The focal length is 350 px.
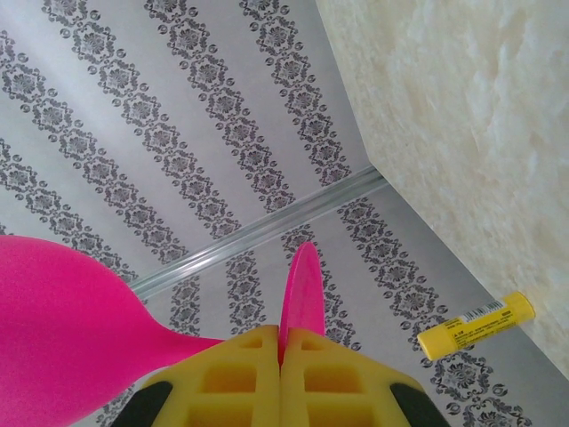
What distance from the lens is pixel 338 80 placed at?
2.094 ft

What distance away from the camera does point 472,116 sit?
264 millimetres

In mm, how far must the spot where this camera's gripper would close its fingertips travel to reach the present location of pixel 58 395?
76

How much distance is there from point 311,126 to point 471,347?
0.455 metres

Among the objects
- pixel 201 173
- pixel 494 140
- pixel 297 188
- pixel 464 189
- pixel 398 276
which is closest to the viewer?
pixel 494 140

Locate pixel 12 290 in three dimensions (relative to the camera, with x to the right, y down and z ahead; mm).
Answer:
(-84, 23, 109)

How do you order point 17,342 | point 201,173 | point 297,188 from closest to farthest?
point 17,342
point 201,173
point 297,188

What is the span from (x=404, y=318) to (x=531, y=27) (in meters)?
0.416

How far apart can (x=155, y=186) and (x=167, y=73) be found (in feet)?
0.722

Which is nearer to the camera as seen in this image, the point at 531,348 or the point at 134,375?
the point at 134,375

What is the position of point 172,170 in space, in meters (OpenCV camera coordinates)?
(-0.209, -0.090, 0.685)

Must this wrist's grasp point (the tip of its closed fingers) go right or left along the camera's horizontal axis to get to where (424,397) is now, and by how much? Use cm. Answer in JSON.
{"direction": "right", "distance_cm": 2.4}

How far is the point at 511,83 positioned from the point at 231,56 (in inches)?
18.91

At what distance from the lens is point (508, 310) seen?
32.0cm

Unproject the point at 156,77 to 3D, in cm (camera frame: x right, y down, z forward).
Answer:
(-20.7, -23.4, 58.8)

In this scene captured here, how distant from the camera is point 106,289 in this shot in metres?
0.124

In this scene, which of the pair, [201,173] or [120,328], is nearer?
[120,328]

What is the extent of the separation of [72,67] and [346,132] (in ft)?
1.621

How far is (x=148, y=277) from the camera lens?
2.667ft

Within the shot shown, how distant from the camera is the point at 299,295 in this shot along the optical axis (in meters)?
0.110

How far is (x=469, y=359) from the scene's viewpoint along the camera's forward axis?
0.431m

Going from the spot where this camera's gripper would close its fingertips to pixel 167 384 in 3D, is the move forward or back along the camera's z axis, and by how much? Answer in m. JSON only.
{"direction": "back", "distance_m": 0.032}

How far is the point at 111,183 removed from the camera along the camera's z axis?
678 millimetres

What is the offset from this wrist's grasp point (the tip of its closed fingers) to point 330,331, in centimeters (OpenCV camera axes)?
(8.0, 14.5, 45.1)

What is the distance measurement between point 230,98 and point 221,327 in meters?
0.417

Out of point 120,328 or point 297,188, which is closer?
point 120,328

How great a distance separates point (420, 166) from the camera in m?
0.427
